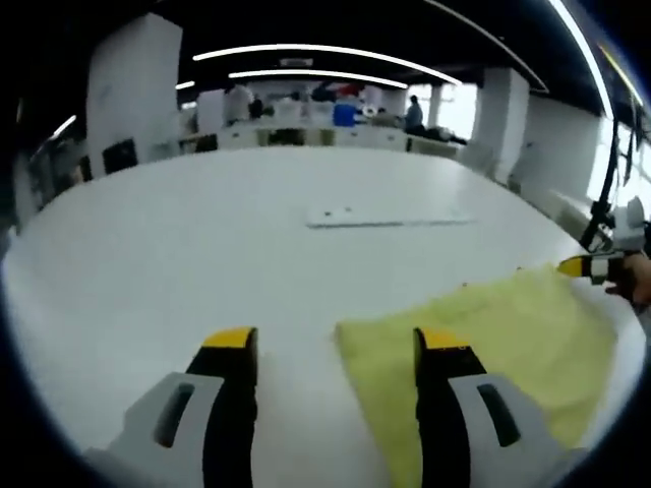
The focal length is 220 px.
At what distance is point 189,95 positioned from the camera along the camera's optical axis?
378.6cm

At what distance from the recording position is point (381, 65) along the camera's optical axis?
14.479 feet

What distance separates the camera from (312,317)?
6.19 inches

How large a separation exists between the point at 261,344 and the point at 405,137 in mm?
2463

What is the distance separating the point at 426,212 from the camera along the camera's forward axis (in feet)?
1.091

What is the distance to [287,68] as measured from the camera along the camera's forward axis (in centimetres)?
447.4

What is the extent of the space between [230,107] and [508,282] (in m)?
4.353

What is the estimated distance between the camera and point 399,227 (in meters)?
0.287

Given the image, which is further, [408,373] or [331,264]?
[331,264]

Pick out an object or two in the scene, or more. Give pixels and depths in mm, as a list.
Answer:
- white worktop (203, 234): 240 mm

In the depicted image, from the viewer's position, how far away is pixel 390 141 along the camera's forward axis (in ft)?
6.868

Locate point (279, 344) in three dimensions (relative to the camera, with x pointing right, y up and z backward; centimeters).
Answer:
(-3.8, -7.4, -13.5)

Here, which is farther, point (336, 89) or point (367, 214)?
point (336, 89)

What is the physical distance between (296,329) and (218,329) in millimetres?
61

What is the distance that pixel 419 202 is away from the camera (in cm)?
36.9

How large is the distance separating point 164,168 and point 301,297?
0.738m

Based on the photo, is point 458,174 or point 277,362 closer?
point 277,362

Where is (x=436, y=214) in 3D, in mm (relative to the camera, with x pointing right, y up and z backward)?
(174, 42, -336)
